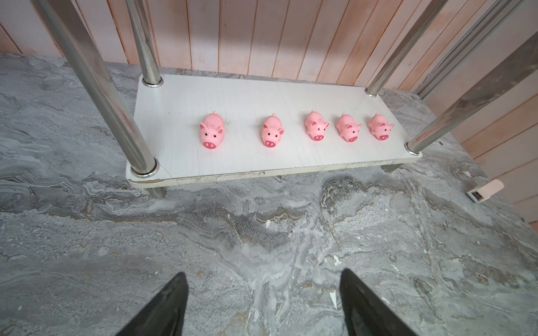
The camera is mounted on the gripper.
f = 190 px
Operator: I'm about to grab the pink pig seen at (211, 127). How wide is it, in m?
Robot: 0.030
Operator: What size is the pink pig seen at (211, 127) along its longest edge, in m?
Robot: 0.046
Operator: Length of the straight line joining the pink pig seen at (211, 127) and the chrome leg seen at (143, 33), in m?
Robot: 0.147
Operator: For the neighbour pig seen at (316, 125), is its width over 0.02 m? (Y/N)
Robot: Y
Operator: what is distance of the neighbour pig seen at (316, 125) to the camera
Give it in m.
Robot: 0.300
Operator: For this image, determine the depth of the pink pig seen at (211, 127). Give it in m.
Robot: 0.250
